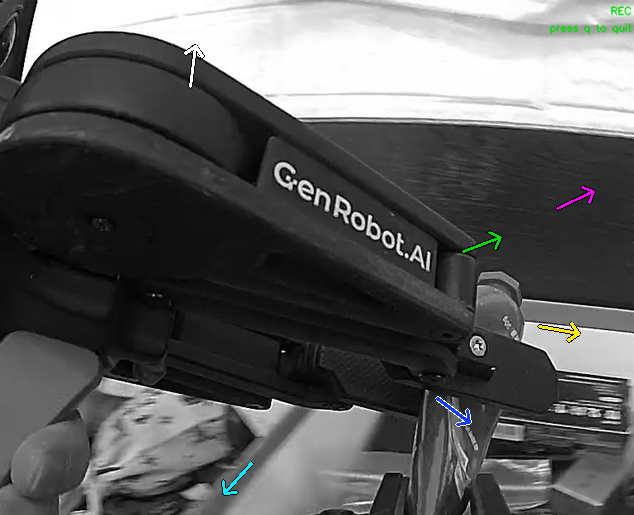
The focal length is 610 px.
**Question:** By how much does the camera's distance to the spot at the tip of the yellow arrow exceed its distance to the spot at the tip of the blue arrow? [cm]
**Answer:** 25.1 cm

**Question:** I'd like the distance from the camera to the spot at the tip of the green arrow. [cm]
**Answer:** 40.8 cm

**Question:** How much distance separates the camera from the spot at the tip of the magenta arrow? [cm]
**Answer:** 37.2 cm

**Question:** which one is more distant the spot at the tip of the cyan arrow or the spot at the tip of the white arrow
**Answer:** The spot at the tip of the white arrow

